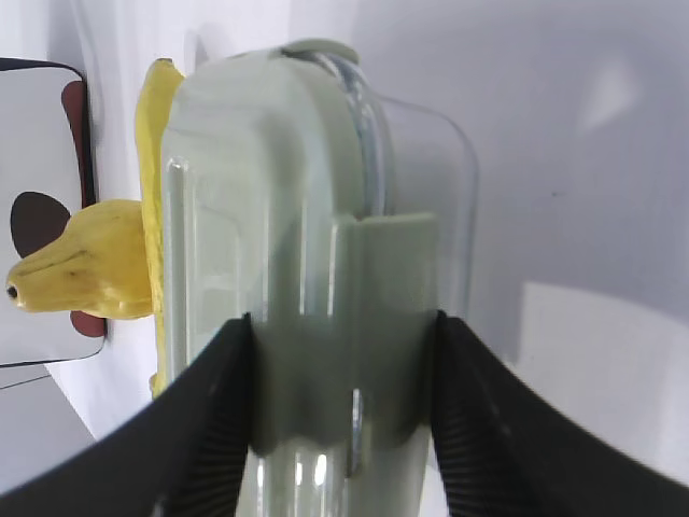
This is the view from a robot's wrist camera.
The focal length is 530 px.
### Out of the lunch box located at (268, 194) and the pear located at (86, 265), which one is the farther away?
The pear

### Figure out whether the point at (529, 420) or the point at (137, 180) is nearer the camera.
The point at (529, 420)

### What distance is the point at (444, 189) from the camera at (centimetres)?
15.6 centimeters

### Depth comparison between the point at (101, 149) and the point at (306, 112): which is farther?
The point at (101, 149)

### Please compute the straight-line distance between the pear located at (86, 265) and the lunch box located at (268, 194). (Unit: centimetres)
20.0 centimeters

### Depth check: is the point at (473, 232) in front of the point at (149, 349) from the camera's point of view? Return a boolean.
True

### What is the direct line distance between the point at (529, 420) and the point at (306, 112) (centimetres)?
6.6 centimeters

